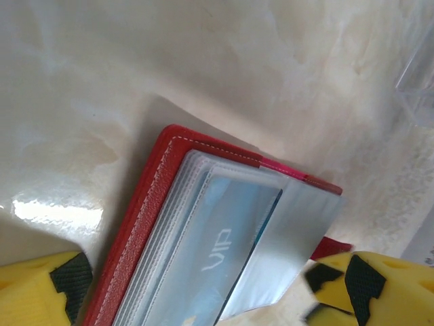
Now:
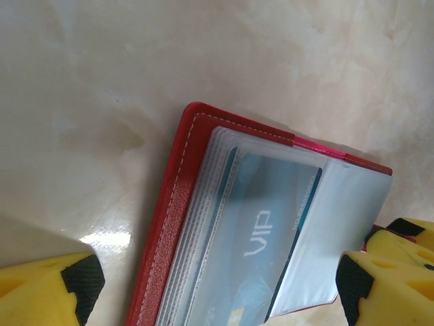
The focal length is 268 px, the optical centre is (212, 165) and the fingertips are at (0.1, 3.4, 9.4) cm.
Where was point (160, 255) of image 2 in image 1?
[120, 270]
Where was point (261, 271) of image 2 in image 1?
[216, 282]
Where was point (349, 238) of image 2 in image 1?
[297, 251]
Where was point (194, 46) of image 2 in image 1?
[180, 66]
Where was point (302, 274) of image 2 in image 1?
[252, 281]
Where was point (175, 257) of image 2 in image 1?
[135, 272]
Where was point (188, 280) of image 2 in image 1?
[145, 295]
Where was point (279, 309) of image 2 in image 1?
[228, 313]
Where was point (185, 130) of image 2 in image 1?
[160, 151]
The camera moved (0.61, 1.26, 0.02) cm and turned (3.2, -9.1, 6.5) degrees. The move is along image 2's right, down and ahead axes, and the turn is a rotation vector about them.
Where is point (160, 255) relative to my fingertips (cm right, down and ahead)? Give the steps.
In image 1: (120, 270)
Lens distortion: small
With the camera's turn undone = (120, 270) rotated by (-3.2, 9.1, -6.5) degrees = (177, 291)
Disparity in y = 291 - 255 = 36 px
Pixels from centre = 291 - 165 = 126 px
Depth = (focal length · move down - pixels from centre · move ahead) / disparity = (268 · 1.26 - 126 · 0.02) / 36 = (337.68 - 2.52) / 36 = 335.16 / 36 = 9.3 cm
Right of the camera = (x - centre x) · depth / focal length = (160 - 212) · 9.3 / 268 = -1.8 cm
Down from the camera = (y - centre y) · depth / focal length = (255 - 165) · 9.3 / 268 = 3.1 cm
From the fingertips = (right, down, depth) - fingertips = (-1.8, 3.1, 9.3) - (0.1, 3.4, 9.4) = (-1.9, -0.3, -0.1) cm
Is that point where the fingertips would close? yes
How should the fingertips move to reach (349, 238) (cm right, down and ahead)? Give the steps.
In image 1: (297, 251)
Lens distortion: small
With the camera's turn undone = (297, 251) rotated by (-3.2, 9.1, -6.5) degrees = (360, 261)
Disparity in y = 261 - 238 = 23 px
Pixels from centre = 261 - 165 = 96 px
Depth = (focal length · move down - pixels from centre · move ahead) / disparity = (268 · 1.26 - 96 · 0.02) / 23 = (337.68 - 1.92) / 23 = 335.76 / 23 = 14.6 cm
Right of the camera = (x - centre x) · depth / focal length = (349 - 212) · 14.6 / 268 = 7.5 cm
Down from the camera = (y - centre y) · depth / focal length = (238 - 165) · 14.6 / 268 = 4.0 cm
From the fingertips = (right, down, depth) - fingertips = (7.5, 4.0, 14.6) - (0.1, 3.4, 9.4) = (7.4, 0.6, 5.2) cm
Is that point where the fingertips would close? no
